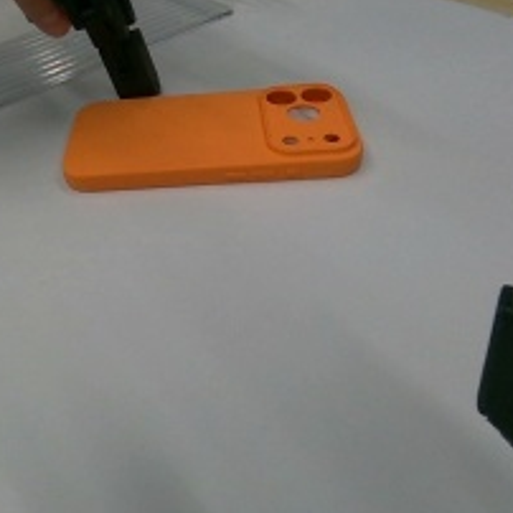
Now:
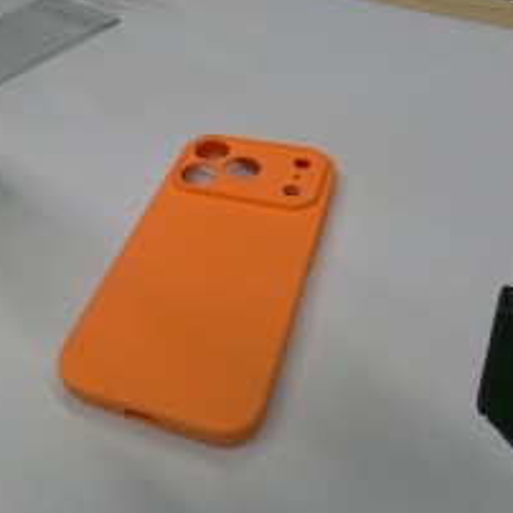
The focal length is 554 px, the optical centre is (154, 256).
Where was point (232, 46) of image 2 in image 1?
[343, 46]
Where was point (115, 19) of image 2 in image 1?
[229, 10]
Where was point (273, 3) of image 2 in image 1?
[390, 7]
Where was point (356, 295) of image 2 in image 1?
[445, 292]
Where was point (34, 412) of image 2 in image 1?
[121, 354]
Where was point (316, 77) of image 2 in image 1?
[427, 82]
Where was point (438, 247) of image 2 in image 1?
out of view
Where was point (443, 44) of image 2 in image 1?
out of view
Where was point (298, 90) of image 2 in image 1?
[407, 92]
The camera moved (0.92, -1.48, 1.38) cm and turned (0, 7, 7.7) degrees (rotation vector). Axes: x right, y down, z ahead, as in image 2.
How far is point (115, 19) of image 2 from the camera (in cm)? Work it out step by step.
In image 1: (229, 10)
Lens distortion: small
With the camera's turn undone = (229, 10) rotated by (0, -7, -7.7) degrees = (128, 8)
Shift in x = 128 - 115 = 13 px
Pixels from centre = 128 - 154 = -26 px
Depth = (focal length × move right - pixels from centre × move ahead) / shift = (554 × 0.92 - (-26) × 1.38) / 13 = (509.68 - (-35.88)) / 13 = 545.56 / 13 = 42.0 cm
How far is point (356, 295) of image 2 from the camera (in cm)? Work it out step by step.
In image 1: (445, 292)
Lens distortion: small
With the camera's turn undone = (445, 292) rotated by (0, -7, -7.7) degrees = (366, 257)
Shift in y = 257 - 295 = -38 px
Pixels from centre = 257 - 256 = 1 px
Depth = (focal length × move down - pixels from centre × move ahead) / shift = (554 × (-1.48) - 1 × 1.38) / (-38) = (-819.92 - 1.38) / (-38) = -821.3 / (-38) = 21.6 cm
